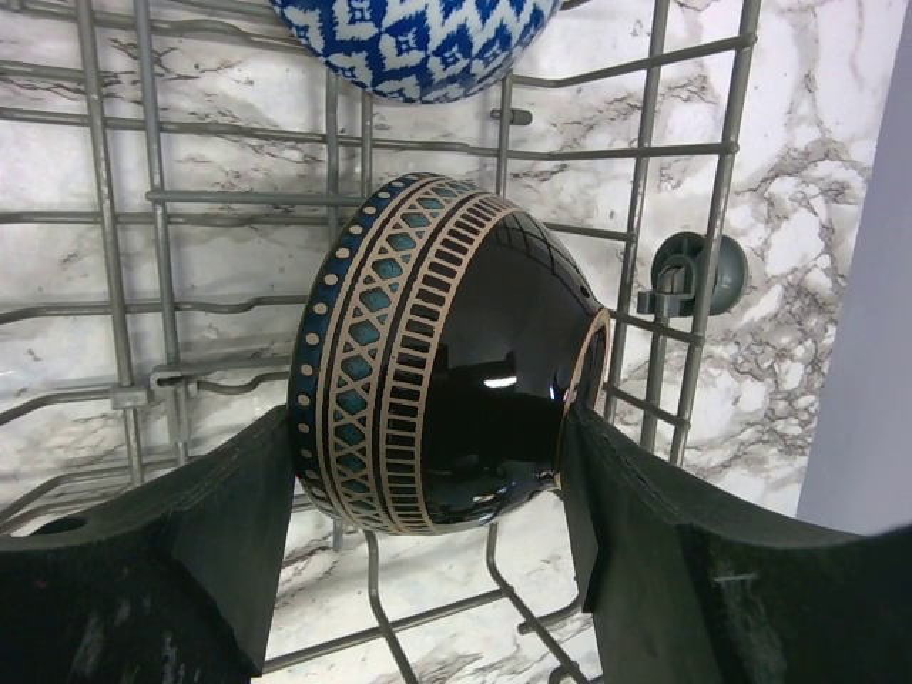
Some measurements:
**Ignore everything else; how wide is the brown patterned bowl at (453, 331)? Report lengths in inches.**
2.7

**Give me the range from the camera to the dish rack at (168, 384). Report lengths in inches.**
7.4

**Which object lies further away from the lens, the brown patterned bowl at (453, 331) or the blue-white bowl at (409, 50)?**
blue-white bowl

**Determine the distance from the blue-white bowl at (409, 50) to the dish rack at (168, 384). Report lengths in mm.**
134

